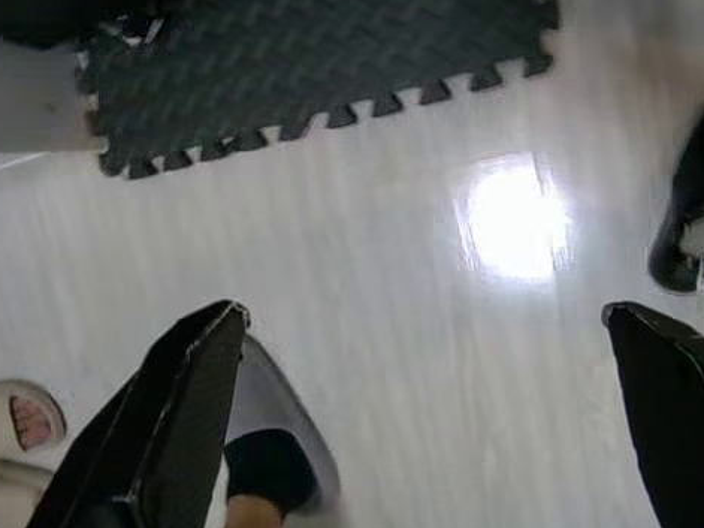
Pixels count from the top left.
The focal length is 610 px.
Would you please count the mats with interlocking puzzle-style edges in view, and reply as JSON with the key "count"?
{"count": 1}
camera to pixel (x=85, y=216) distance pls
76.5cm
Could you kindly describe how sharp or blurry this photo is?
The photo is rather soft and slightly blurry, with little fine detail.
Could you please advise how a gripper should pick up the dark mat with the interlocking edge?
Pinch it gently by one of its edge tabs and lift slowly, as it looks soft and likely to bend.
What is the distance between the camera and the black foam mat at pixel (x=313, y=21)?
57.7cm
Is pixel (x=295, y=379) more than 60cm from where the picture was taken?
yes
